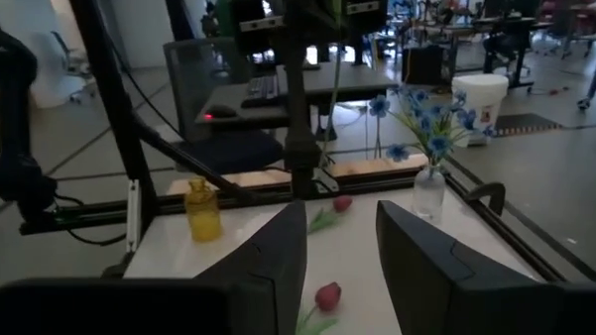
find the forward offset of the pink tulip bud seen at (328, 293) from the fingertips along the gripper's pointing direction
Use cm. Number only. 29.0
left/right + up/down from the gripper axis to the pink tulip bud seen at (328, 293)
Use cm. 1.3 to the right, 30.9 down
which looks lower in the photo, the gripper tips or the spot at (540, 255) the spot at (540, 255)
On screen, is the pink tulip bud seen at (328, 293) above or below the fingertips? below
